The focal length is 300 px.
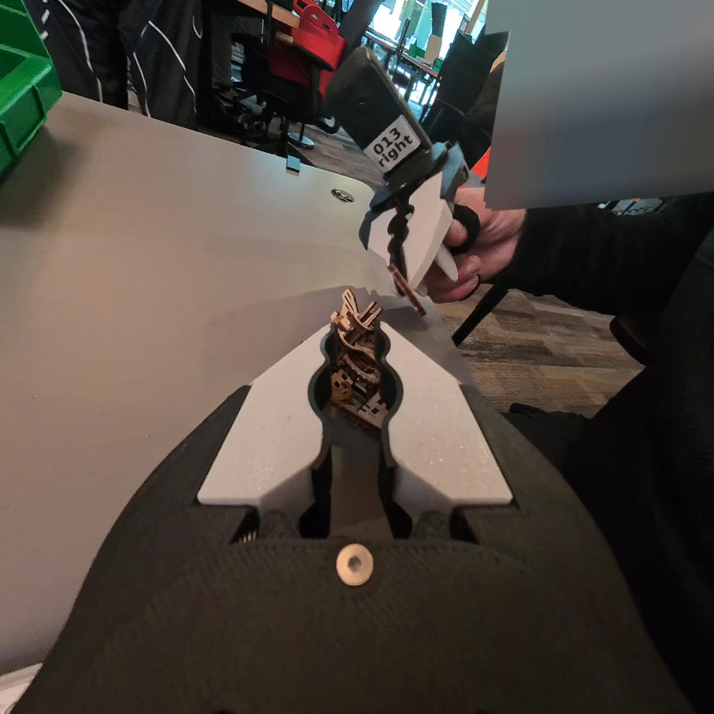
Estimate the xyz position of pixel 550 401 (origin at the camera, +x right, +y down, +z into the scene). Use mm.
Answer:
(950, 218, 1467)

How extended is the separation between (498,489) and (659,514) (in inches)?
7.49

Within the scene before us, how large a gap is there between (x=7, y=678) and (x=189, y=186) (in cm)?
36.1

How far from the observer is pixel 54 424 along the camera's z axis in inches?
5.69

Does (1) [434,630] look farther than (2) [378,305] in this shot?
No

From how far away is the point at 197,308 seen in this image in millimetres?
218

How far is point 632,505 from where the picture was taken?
0.190 metres

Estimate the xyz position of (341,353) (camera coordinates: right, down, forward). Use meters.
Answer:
(-0.008, -0.002, 0.153)

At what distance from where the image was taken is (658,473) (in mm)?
176

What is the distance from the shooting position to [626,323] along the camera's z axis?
0.296 metres

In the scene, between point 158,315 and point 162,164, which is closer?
point 158,315

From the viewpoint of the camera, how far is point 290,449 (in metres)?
0.073

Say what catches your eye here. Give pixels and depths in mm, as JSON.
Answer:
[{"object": "grey table", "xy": [154, 270], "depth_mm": 226}, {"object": "green bin", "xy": [19, 77], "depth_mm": 232}, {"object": "wooden model", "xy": [353, 370], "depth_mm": 156}, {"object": "wheel", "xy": [407, 288], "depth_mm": 149}]

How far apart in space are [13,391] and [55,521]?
7.1 cm

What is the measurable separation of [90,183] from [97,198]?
0.023 metres

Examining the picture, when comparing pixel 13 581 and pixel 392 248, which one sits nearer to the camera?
pixel 13 581

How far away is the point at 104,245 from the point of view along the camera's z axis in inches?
8.85

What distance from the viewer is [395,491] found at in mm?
72
